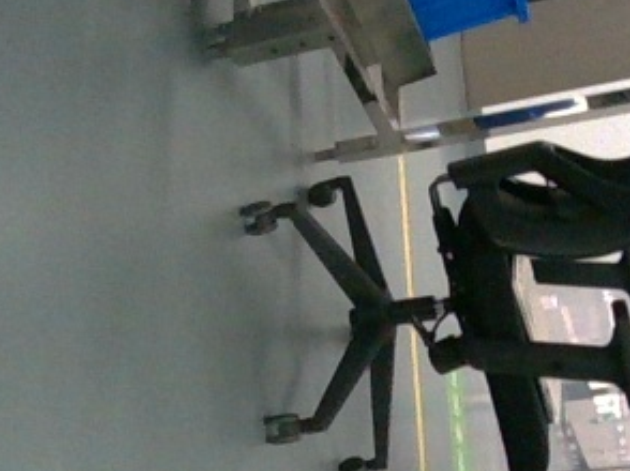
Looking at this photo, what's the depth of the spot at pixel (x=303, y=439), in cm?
Close to 166.4 centimeters.

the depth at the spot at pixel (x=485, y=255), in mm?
About 1492 millimeters.

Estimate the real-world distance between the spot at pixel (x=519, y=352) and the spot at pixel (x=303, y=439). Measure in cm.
Best guess: 47.2 centimeters.

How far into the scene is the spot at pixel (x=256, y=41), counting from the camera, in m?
I'd estimate 1.550 meters.

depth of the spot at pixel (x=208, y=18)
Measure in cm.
Around 155.1 centimeters.

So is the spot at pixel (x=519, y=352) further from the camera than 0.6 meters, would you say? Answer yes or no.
yes

